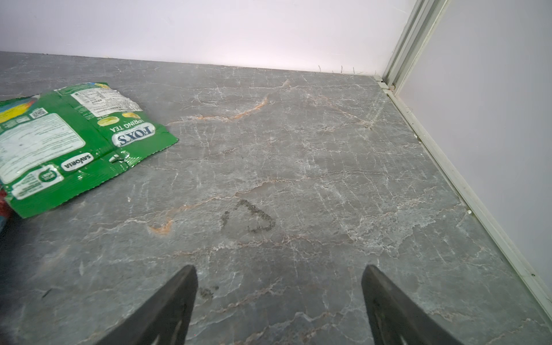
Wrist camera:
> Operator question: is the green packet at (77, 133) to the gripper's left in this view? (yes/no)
yes
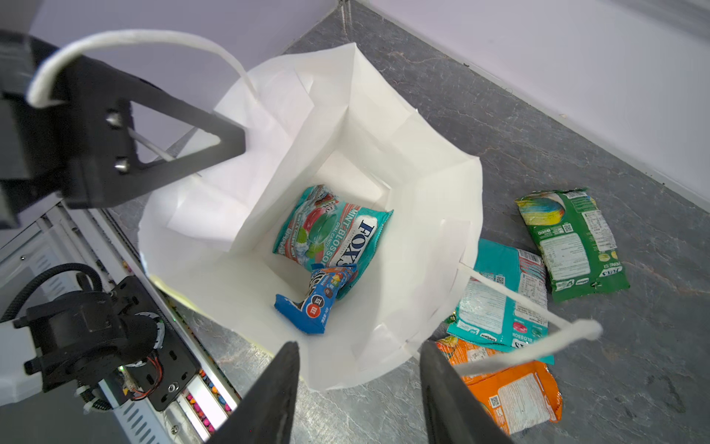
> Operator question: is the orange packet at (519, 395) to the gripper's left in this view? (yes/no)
no
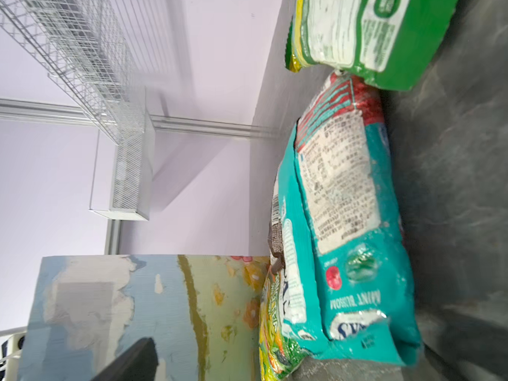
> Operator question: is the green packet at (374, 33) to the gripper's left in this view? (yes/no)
no
